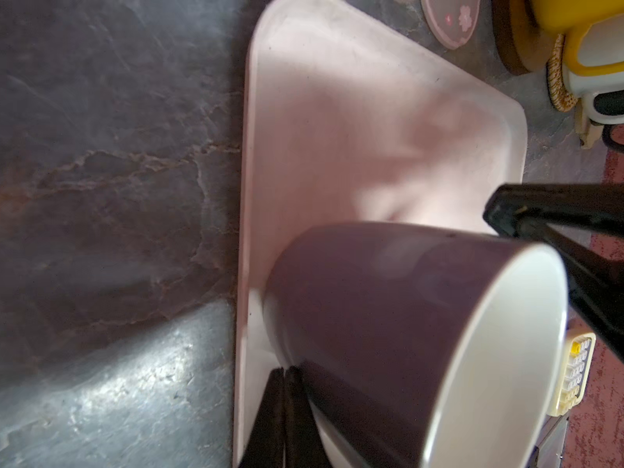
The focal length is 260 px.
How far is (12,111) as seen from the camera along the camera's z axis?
7.0cm

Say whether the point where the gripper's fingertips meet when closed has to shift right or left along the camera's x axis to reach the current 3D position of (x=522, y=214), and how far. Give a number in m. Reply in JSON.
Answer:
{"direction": "right", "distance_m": 0.100}

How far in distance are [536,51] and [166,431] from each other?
376 mm

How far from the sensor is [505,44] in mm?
230

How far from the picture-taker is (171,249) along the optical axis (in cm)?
10.2

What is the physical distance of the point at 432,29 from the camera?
0.586ft

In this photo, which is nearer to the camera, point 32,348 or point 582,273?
point 32,348

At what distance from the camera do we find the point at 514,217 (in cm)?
12.7

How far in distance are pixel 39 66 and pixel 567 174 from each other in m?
0.52

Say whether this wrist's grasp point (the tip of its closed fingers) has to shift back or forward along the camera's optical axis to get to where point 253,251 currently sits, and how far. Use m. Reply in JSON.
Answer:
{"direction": "forward", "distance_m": 0.026}

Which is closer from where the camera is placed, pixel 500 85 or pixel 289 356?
pixel 289 356

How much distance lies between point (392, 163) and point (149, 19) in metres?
0.14

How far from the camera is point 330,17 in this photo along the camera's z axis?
122 mm

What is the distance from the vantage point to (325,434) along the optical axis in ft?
0.28

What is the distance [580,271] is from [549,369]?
0.04 meters

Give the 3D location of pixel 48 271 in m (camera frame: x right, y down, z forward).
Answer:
(-0.089, 0.012, 0.080)

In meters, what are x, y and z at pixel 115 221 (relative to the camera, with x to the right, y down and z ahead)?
(-0.073, -0.004, 0.089)

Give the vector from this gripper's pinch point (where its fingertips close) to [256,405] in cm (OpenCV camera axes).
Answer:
(-1.9, 3.3, 3.9)

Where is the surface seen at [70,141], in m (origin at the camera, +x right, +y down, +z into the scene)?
(-0.080, -0.029, 0.079)

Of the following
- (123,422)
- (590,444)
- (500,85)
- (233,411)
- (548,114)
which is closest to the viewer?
(123,422)

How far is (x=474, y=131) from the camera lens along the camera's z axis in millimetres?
225

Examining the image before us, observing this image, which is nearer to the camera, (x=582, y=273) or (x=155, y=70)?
(x=155, y=70)

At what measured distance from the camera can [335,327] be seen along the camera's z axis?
8.5 cm

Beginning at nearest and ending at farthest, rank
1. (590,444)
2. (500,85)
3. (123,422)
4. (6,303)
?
(6,303) < (123,422) < (500,85) < (590,444)

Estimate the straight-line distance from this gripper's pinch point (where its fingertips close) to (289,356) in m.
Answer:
0.008

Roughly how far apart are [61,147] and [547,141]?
435 mm

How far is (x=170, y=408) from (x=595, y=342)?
0.68 m
